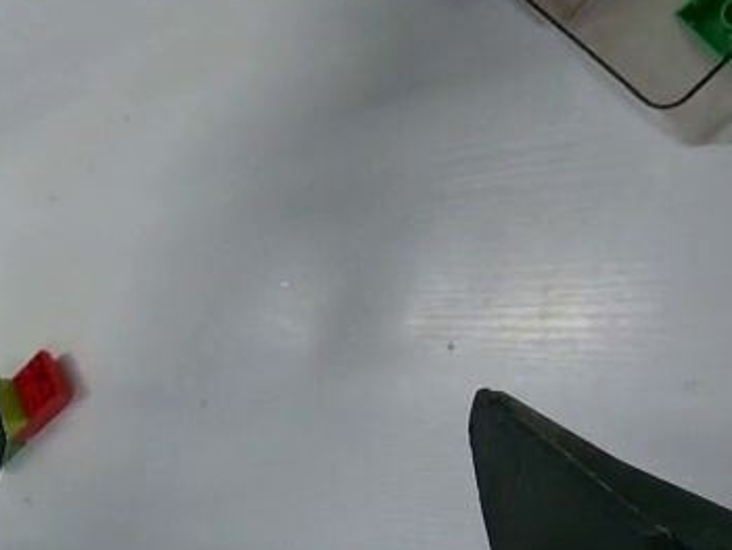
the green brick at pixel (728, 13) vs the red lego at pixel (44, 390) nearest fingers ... The green brick.
